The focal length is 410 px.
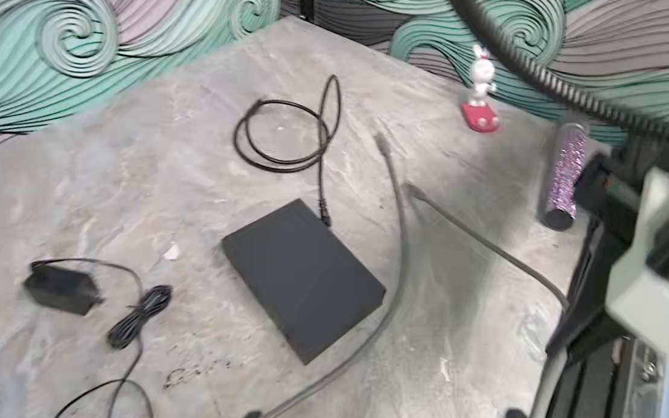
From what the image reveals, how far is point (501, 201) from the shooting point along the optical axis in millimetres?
544

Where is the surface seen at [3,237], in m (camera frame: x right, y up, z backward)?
(-0.359, -0.028, -0.498)

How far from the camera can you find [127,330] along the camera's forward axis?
1.334 ft

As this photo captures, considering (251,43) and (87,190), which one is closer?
(87,190)

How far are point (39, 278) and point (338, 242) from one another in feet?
0.930

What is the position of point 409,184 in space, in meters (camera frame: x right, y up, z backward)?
(0.108, 0.032, -0.563)

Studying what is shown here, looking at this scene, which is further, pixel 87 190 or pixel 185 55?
pixel 185 55

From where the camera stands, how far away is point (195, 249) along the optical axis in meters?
0.487

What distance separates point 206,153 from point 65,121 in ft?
0.716

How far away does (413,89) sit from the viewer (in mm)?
728

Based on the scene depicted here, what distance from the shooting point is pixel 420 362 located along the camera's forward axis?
0.397 metres

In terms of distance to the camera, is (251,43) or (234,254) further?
(251,43)

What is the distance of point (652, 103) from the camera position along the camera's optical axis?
24.67 inches

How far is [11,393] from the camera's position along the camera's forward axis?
0.387 meters

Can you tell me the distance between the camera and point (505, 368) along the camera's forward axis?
39.2 centimetres

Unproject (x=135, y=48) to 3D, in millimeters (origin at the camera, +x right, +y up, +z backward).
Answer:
(-324, 250, -714)

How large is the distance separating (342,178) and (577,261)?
0.321 m

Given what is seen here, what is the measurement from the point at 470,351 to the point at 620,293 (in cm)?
29.8

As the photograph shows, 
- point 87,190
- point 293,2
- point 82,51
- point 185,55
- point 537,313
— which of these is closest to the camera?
point 537,313

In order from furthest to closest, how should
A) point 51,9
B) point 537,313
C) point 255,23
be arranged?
1. point 255,23
2. point 51,9
3. point 537,313

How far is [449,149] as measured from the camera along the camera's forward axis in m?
0.617

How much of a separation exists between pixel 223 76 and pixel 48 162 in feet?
0.938

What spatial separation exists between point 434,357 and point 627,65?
22.75 inches
